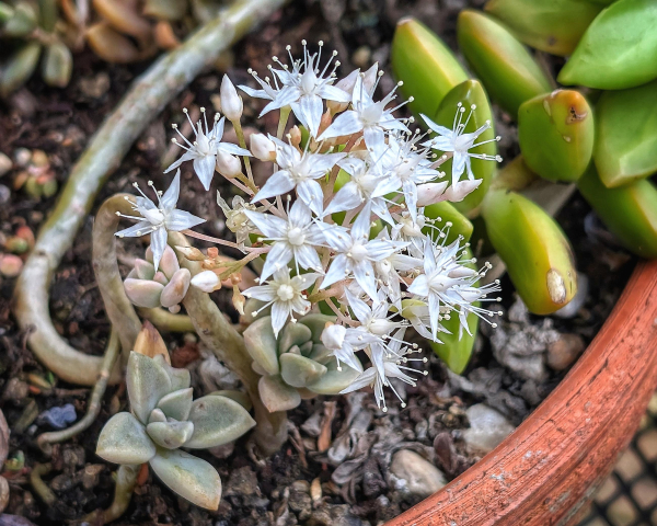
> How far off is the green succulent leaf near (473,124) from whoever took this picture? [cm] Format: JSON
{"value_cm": 19.3}
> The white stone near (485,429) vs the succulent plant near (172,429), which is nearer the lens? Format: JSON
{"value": "succulent plant"}
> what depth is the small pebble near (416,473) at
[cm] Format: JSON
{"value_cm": 19.7}
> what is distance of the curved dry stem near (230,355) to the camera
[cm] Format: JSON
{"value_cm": 18.3}
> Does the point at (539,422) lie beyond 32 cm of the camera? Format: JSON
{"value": false}
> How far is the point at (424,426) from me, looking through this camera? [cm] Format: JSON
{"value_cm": 20.9}
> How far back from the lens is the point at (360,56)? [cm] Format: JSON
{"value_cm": 26.2}
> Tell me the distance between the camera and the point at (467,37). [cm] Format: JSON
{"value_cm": 21.7}
